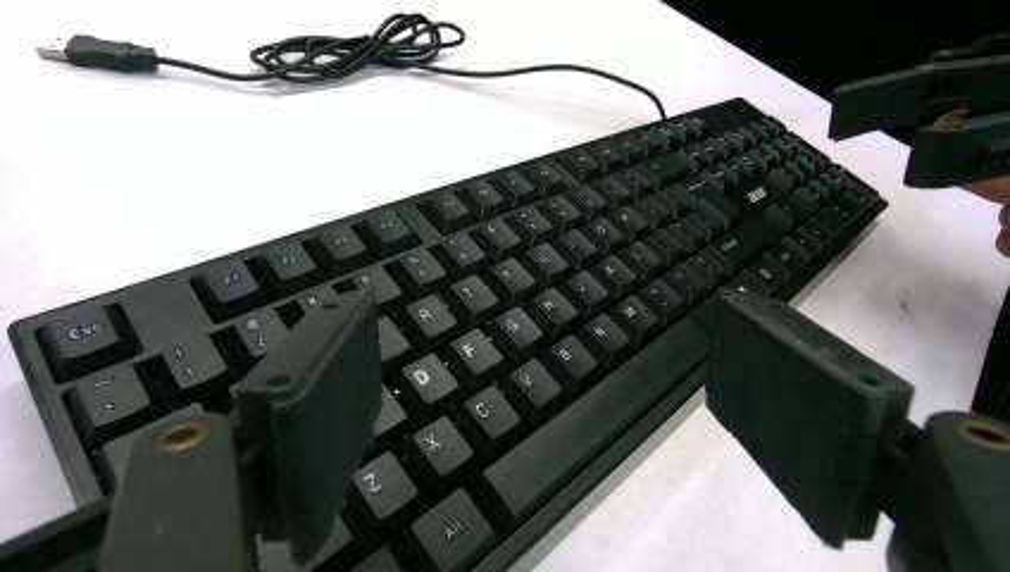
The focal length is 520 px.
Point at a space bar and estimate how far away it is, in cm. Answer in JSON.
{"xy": [520, 482], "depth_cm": 14.5}
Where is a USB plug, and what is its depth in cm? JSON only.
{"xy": [89, 53], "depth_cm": 23.8}
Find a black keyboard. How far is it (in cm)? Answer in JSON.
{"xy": [544, 270], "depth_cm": 20.0}
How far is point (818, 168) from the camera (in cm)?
34.0
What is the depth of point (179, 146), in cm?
22.3
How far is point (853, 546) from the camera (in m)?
0.180
